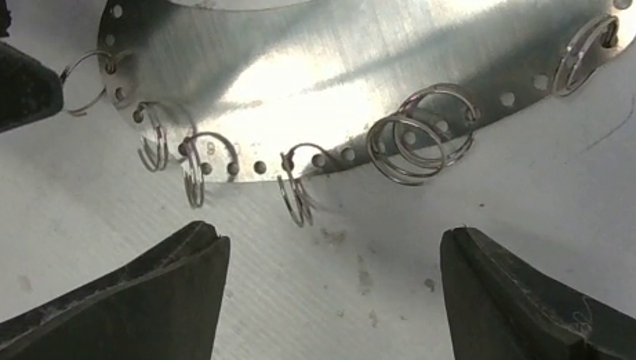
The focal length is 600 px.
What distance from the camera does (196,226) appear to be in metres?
0.141

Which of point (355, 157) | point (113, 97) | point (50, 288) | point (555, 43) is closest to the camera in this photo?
point (555, 43)

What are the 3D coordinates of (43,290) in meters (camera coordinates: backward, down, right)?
(-0.237, 0.043, -0.106)

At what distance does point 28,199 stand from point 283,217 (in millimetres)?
103

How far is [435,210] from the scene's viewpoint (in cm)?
17.6

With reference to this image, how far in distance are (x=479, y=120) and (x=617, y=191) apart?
0.041 meters

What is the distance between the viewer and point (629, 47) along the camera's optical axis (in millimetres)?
147

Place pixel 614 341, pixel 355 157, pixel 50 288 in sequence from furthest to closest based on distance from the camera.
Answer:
pixel 50 288, pixel 355 157, pixel 614 341

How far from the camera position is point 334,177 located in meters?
0.183

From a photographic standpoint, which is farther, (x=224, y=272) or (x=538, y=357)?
(x=224, y=272)

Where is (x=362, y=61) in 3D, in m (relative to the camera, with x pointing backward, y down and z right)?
(-0.171, -0.034, 0.013)

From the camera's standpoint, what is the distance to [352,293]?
7.56 inches

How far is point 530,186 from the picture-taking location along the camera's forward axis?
0.165m

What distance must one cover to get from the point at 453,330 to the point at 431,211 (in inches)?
1.84

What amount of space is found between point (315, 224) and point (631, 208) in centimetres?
9.1

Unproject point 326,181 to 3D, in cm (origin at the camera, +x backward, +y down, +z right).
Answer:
(-18.5, 0.0, 0.3)

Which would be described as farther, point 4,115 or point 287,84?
point 287,84

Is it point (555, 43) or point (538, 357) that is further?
point (555, 43)

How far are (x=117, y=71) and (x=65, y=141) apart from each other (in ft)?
0.116

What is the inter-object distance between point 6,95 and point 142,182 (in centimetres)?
6.0

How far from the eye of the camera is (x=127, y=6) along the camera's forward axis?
19.2cm

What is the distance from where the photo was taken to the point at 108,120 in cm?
20.5

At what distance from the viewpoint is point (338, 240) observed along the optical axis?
189 millimetres
